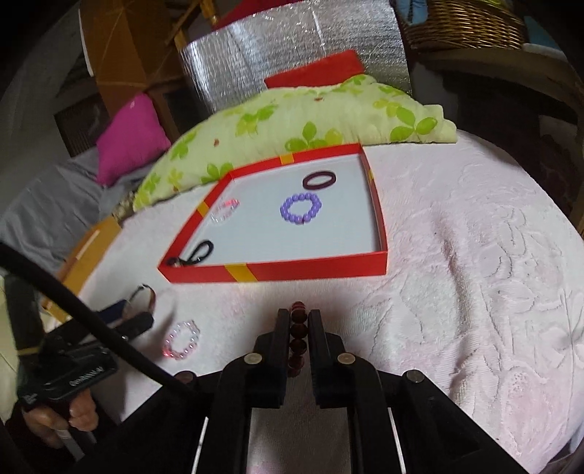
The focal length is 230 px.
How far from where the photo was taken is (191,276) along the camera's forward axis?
0.797ft

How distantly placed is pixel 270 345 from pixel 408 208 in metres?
0.239

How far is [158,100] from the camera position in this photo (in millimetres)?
689

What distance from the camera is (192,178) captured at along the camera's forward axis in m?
0.501

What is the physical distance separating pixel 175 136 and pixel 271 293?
1.018m

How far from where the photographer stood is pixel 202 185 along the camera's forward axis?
51.8 cm

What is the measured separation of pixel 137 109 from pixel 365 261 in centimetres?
107.2

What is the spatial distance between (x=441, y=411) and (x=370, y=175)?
0.890ft

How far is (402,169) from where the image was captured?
0.315m

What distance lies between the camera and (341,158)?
1.202 ft

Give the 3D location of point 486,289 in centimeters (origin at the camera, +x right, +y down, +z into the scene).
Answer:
(16.9, 2.9, 14.4)

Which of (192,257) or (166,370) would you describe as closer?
(166,370)

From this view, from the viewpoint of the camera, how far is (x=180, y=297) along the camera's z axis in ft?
0.813

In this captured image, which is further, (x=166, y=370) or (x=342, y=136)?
(x=342, y=136)

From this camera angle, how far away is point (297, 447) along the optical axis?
0.377 feet

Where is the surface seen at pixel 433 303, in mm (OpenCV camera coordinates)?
(113, 38, 158)

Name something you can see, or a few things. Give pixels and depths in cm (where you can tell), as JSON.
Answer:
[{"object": "pink blanket", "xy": [475, 236], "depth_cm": 18.8}, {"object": "pink bead bracelet", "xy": [181, 341]}]

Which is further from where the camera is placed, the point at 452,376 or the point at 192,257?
the point at 192,257
